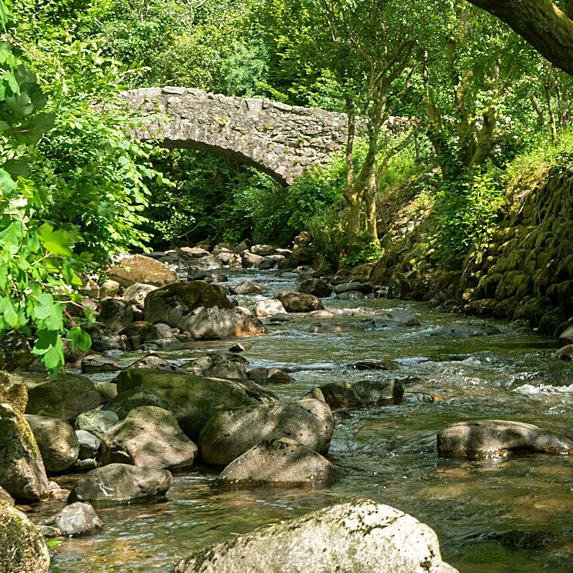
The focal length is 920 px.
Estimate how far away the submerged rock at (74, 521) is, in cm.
475.0
